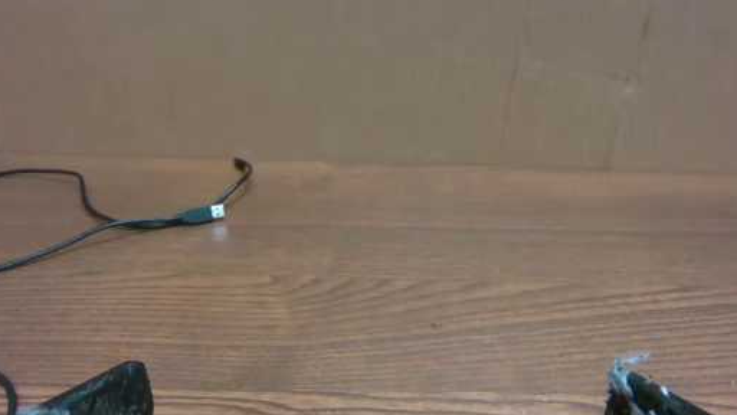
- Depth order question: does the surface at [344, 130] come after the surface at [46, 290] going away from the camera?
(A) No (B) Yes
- (B)
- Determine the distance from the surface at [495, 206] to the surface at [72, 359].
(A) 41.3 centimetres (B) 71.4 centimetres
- (A)
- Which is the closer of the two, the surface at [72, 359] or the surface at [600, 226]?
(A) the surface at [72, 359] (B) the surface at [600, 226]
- (A)
